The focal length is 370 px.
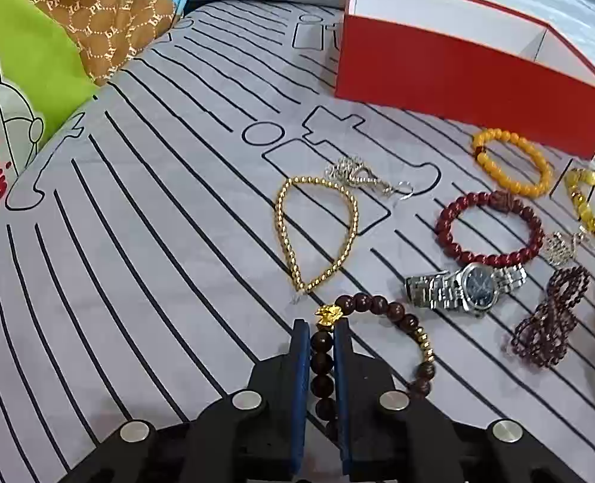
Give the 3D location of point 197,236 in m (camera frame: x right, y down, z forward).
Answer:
(-0.048, -0.002, 0.174)

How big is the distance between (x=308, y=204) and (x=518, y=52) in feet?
1.155

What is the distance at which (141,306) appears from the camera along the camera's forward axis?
0.495ft

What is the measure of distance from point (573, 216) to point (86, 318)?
11.38 inches

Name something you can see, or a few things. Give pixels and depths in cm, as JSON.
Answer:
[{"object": "grey striped bedspread", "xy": [93, 263], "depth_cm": 16.1}]

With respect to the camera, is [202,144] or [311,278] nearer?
[311,278]

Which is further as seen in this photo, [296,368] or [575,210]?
[575,210]

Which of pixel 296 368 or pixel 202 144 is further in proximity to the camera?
pixel 202 144

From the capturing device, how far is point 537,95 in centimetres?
20.7

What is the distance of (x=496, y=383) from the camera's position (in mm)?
134

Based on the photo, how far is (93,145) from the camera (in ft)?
0.695

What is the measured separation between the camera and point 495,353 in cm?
14.3

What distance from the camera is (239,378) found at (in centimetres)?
13.6

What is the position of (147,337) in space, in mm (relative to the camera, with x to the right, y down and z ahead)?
(-64, 40, 143)

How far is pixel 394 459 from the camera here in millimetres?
61

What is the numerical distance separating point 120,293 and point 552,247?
234mm

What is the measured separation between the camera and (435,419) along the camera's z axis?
2.59 inches

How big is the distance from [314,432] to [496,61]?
0.241 metres
